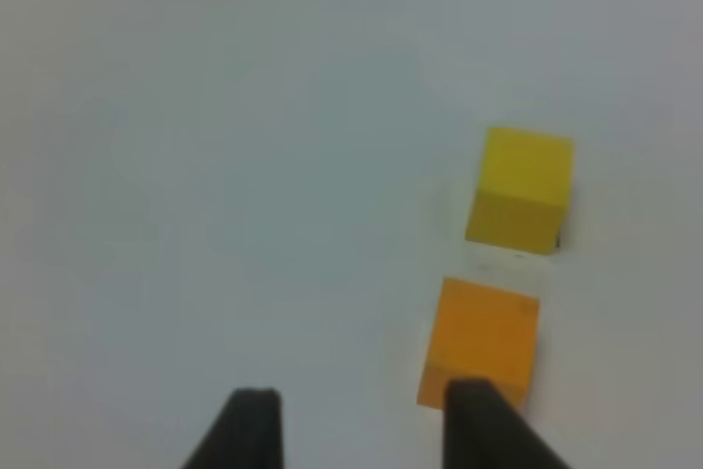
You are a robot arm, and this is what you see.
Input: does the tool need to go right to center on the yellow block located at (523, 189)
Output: Yes
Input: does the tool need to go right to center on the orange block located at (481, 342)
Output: Yes
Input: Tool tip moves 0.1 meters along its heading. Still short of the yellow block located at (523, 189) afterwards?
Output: Yes
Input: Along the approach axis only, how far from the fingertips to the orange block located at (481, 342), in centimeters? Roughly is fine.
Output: About 21 centimeters
